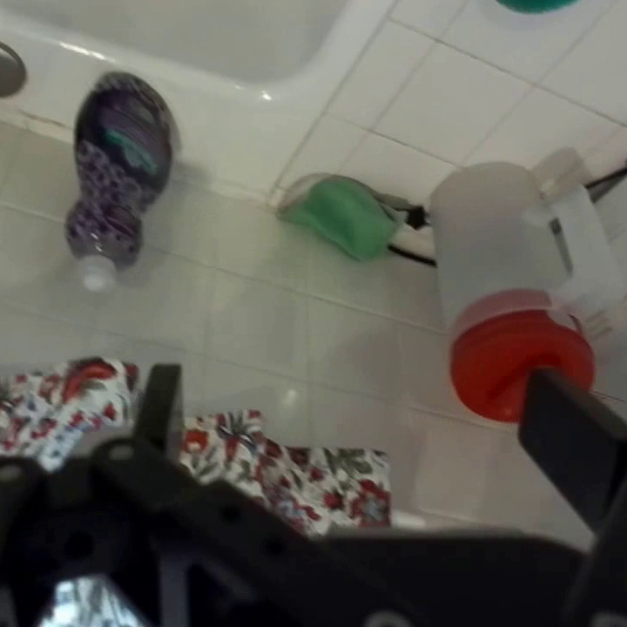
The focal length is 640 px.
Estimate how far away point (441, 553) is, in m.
0.09
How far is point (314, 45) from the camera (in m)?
0.58
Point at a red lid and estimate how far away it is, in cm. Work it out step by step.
Position in the image: (507, 353)
Endpoints: (455, 391), (581, 333)
Apparent size = √((581 − 455)² + (391 − 333)²) = 139 px
True size ≈ 11.6 cm
Depth = focal length × true size ÷ apparent size = 640 × 11.6 ÷ 139 = 53.4 cm
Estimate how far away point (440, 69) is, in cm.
58.7
